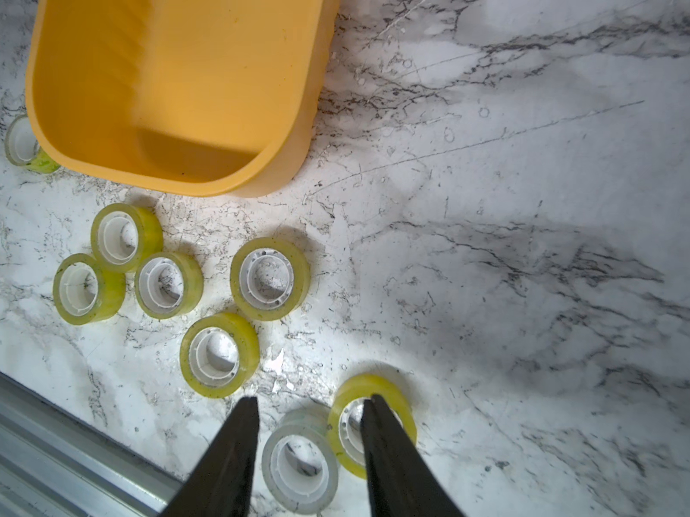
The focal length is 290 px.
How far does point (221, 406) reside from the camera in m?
0.194

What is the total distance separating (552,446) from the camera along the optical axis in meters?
0.173

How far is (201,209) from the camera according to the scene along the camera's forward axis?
0.653 feet

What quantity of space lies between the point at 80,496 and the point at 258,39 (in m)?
0.345

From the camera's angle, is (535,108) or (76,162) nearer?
(76,162)

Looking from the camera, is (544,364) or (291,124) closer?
(291,124)

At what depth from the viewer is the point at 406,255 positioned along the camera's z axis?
0.184m

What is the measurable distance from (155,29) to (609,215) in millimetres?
315

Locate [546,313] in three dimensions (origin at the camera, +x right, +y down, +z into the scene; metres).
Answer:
(0.110, 0.028, 0.175)

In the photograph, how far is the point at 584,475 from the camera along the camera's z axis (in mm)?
171

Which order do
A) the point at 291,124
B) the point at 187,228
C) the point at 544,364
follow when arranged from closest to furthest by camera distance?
the point at 291,124 → the point at 544,364 → the point at 187,228

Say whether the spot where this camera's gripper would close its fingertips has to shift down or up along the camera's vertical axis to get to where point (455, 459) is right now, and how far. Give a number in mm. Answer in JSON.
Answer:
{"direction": "down", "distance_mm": 59}

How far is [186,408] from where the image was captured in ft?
0.645

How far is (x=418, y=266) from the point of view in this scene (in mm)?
183

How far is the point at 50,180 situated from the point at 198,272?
0.161 metres

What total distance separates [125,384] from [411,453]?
22.7 centimetres

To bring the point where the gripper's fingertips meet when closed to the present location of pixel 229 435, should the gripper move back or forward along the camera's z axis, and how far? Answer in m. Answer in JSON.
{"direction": "back", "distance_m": 0.022}

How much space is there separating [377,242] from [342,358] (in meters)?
0.072

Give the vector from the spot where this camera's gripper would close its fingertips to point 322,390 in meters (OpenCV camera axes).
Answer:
(-0.005, 0.030, 0.092)

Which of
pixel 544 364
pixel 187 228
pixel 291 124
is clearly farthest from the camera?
pixel 187 228

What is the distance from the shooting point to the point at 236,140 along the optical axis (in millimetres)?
194

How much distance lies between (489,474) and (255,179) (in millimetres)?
197

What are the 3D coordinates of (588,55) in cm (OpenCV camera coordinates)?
(13.4, -10.5, 17.6)

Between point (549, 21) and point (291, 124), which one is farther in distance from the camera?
point (549, 21)

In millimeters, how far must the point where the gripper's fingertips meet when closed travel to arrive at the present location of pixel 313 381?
96

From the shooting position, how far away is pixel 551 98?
0.583 ft

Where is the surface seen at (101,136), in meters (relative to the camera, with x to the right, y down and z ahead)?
(-0.164, -0.077, 0.176)
